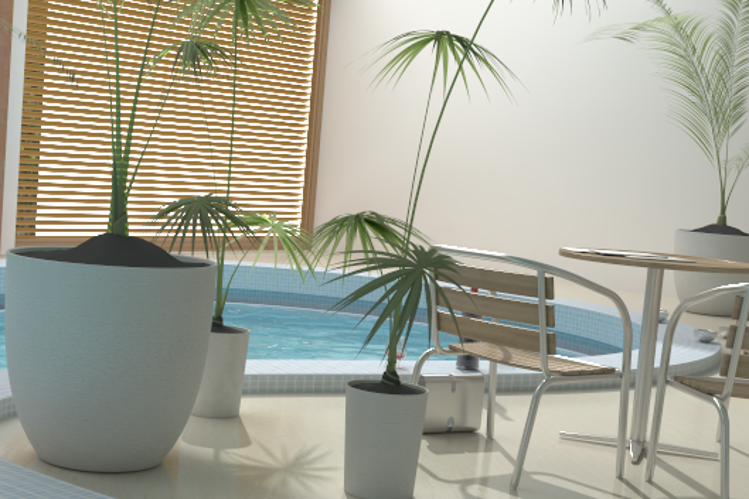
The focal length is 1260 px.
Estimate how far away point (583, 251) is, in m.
4.703
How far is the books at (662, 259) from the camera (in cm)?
455.2
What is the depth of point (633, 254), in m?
4.622
